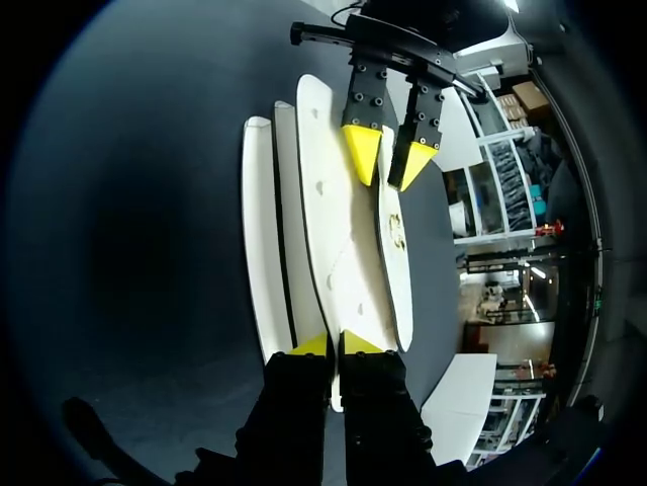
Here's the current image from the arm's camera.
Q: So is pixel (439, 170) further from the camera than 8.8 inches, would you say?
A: yes
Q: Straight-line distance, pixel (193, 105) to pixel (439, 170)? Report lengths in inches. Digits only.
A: 24.9
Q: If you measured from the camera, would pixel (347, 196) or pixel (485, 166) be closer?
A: pixel (347, 196)
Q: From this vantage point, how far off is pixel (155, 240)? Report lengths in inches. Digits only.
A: 3.5
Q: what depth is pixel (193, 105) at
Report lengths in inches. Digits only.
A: 4.0
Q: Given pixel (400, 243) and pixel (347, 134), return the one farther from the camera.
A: pixel (400, 243)
